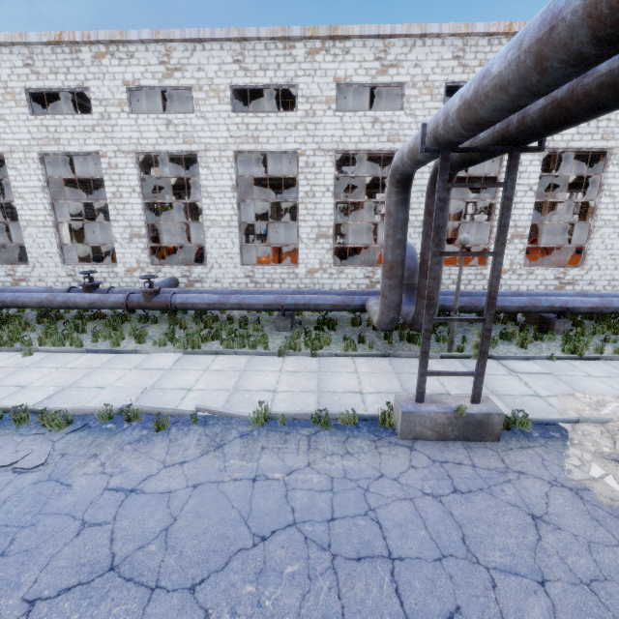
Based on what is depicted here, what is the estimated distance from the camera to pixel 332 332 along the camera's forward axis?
1118 centimetres

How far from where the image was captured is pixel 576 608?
3.11 metres

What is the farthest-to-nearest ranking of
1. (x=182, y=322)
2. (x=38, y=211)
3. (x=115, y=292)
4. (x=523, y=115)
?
(x=38, y=211) > (x=115, y=292) > (x=182, y=322) > (x=523, y=115)

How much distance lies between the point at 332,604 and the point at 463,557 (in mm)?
1625

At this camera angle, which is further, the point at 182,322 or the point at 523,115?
the point at 182,322

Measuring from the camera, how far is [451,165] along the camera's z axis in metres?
6.30

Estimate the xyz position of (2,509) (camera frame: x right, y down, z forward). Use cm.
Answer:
(-417, 271, 420)

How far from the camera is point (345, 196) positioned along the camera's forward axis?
4966cm

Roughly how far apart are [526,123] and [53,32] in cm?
1823

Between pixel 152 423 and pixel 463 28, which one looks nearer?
pixel 152 423

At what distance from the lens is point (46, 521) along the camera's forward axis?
4.03 meters

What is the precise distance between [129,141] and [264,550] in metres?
16.4

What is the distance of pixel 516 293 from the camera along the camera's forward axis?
11.7 m

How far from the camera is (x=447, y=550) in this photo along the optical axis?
12.0 feet

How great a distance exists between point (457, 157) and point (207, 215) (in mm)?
11660

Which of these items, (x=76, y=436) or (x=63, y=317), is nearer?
(x=76, y=436)

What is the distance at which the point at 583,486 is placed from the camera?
458cm

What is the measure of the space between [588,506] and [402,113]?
46.6 ft

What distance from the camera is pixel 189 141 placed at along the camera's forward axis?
1376 centimetres

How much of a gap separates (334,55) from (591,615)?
16.7m

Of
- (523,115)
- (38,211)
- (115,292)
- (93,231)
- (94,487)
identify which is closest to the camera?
(523,115)

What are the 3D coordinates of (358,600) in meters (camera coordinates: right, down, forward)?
(0.50, 2.99, 3.19)

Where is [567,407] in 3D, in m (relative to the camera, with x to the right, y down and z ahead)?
(5.37, 2.04, 6.45)
